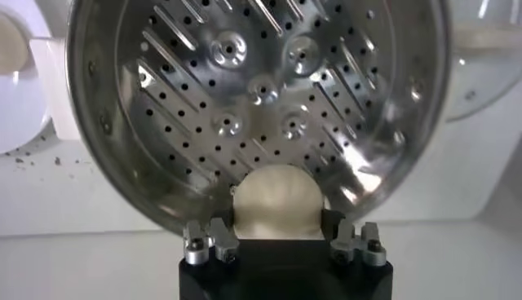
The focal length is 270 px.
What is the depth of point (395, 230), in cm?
57.4
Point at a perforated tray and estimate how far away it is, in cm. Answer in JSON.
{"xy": [269, 106], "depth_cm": 28.6}
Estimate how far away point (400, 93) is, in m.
0.277
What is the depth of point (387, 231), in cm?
56.8
